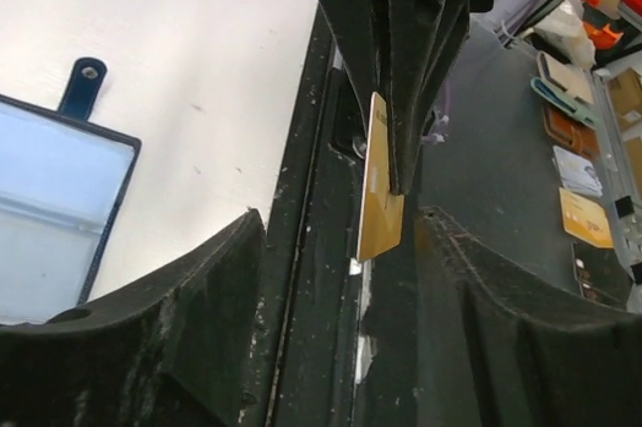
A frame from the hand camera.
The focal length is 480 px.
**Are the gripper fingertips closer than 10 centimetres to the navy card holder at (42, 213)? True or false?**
False

